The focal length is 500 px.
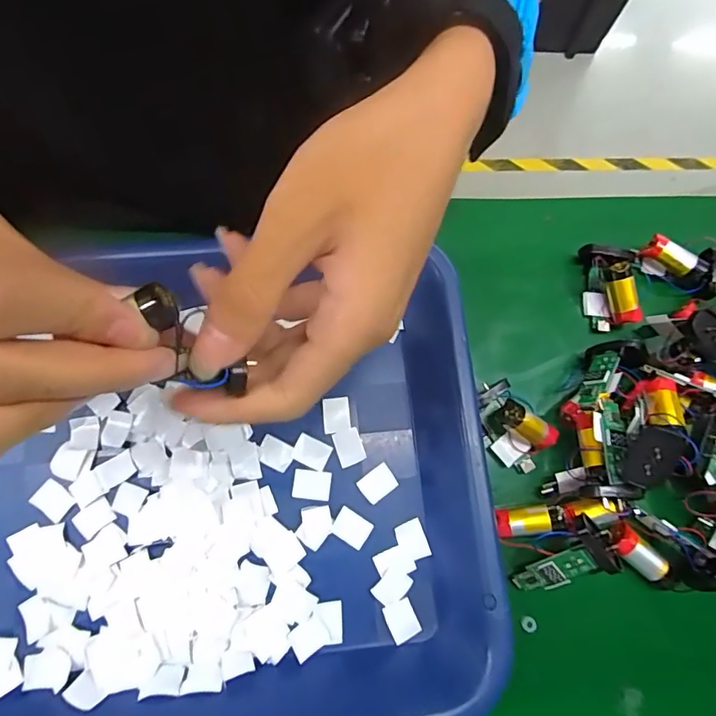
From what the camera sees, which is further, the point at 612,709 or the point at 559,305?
the point at 612,709

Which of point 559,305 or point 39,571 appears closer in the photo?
point 39,571

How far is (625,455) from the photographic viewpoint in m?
0.247

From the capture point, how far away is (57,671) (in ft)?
0.804

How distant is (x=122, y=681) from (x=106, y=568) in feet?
0.175

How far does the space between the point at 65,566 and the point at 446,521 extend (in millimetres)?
201

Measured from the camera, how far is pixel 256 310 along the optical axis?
0.160 meters

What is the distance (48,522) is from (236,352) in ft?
0.599

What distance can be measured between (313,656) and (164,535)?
0.099 meters

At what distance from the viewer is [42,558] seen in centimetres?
25.9

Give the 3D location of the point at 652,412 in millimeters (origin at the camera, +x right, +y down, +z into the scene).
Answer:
(149, 28, 252)

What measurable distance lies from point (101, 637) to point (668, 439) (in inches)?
11.44

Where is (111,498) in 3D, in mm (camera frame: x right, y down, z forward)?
(-133, 76, 269)

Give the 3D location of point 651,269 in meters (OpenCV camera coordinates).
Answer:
(0.187, -0.056, 0.316)

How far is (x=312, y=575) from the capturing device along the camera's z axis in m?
0.265

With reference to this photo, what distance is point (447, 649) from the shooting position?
9.80 inches

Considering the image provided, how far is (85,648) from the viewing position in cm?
24.8

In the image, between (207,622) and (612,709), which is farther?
(612,709)

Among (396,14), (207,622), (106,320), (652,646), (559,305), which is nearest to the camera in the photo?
(106,320)

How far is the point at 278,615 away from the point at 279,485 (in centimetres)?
6.5

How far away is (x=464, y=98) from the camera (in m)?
0.182

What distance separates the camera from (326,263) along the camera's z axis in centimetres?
16.6

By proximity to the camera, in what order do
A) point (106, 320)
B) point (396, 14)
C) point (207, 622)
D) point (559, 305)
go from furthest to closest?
point (559, 305)
point (207, 622)
point (396, 14)
point (106, 320)
